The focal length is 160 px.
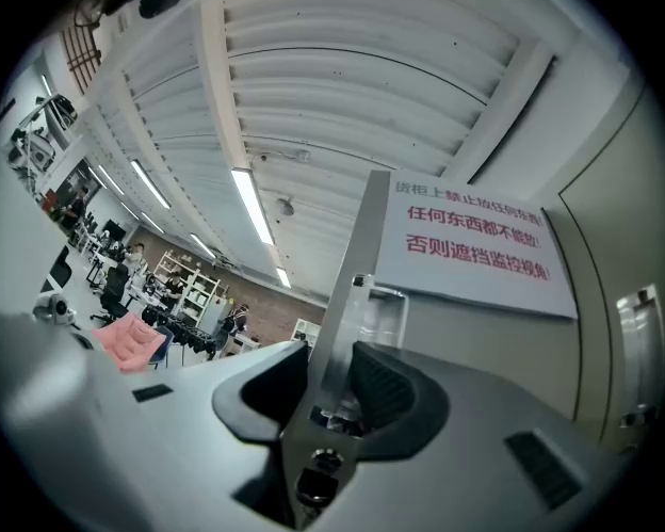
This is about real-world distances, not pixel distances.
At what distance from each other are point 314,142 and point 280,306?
177.24 inches

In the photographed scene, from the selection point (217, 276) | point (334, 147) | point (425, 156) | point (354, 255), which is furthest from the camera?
point (217, 276)

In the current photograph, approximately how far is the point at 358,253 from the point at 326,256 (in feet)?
8.770

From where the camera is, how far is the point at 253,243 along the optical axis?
3313 mm

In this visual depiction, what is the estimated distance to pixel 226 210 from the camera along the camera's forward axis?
8.018 feet

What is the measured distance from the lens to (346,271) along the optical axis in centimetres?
11.8

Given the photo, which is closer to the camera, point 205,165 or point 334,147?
point 334,147

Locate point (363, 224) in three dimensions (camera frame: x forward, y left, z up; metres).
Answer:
(0.130, -0.026, 0.035)

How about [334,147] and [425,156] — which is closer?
[425,156]

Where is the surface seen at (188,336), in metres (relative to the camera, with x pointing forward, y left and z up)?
(1.740, 2.077, -1.023)

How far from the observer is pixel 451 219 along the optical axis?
0.392ft

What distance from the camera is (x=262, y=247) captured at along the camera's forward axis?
3324 millimetres

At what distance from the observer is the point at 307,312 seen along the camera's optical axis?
15.792 ft

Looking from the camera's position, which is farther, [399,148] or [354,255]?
[399,148]

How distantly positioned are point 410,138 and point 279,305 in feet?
16.046

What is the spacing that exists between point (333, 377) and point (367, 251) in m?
0.094

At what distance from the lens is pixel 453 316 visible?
0.322 feet

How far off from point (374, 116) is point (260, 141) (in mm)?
1008

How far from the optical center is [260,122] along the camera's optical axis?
101.0 cm

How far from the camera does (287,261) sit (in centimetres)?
353.4

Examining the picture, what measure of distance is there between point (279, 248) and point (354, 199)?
6.625ft

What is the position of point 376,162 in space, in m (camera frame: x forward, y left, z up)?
(1.117, -0.351, 0.814)

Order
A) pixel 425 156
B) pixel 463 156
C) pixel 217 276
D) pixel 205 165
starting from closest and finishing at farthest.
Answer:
pixel 463 156 < pixel 425 156 < pixel 205 165 < pixel 217 276
